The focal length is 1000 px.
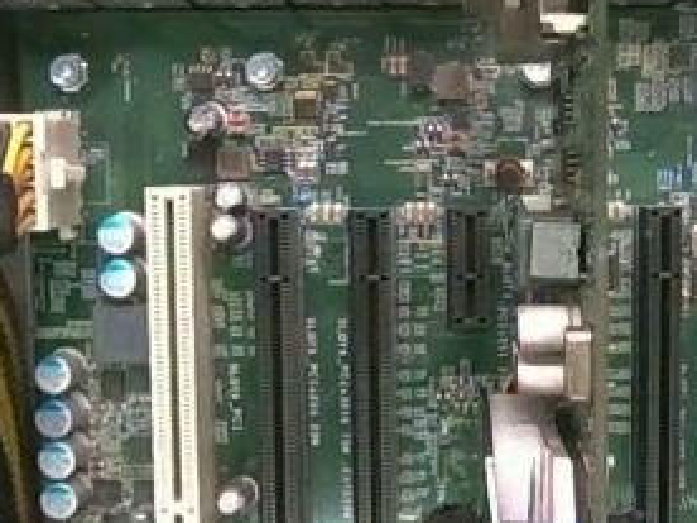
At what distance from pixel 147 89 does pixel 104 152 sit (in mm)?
16

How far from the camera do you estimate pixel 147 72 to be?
0.219 m

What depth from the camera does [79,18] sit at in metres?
0.219

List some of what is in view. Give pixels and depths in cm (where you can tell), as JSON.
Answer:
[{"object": "green motherboard", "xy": [405, 135], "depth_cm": 21.5}, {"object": "gpu", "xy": [541, 514]}]

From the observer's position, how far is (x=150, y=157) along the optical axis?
22.0cm

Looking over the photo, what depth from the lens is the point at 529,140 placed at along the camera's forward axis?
0.212m

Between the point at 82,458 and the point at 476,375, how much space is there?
8.7cm

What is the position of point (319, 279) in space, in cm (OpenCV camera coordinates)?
(-0.6, 0.4, 21.8)

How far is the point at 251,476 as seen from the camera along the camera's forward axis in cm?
22.2

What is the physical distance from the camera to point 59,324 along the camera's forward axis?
225mm

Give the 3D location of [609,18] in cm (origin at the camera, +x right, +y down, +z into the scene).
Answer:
(5.6, -5.2, 20.9)

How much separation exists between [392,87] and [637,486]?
102 mm

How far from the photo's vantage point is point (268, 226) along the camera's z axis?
8.35 inches

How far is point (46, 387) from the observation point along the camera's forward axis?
0.218 meters

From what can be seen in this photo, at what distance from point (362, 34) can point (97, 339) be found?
0.283 ft
